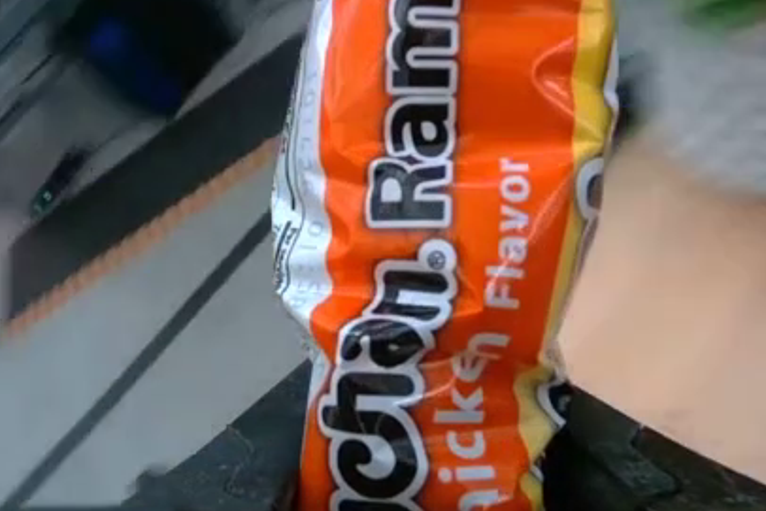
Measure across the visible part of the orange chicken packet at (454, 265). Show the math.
Actual size ≈ 3.6 cm
Opposite edges: (276, 265), (580, 265)
Size in the image = 580 - 276 = 304 px
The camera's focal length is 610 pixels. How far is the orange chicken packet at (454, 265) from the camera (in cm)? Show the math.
Distance = focal length * actual size / size in the image = 610 * 3.6 / 304 = 7.2 cm
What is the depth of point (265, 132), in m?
2.00
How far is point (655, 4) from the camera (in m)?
0.27
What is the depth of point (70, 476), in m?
1.69
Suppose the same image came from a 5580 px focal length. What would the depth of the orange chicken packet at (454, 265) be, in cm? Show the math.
Distance = focal length * actual size / size in the image = 5580 * 3.6 / 304 = 66.1 cm
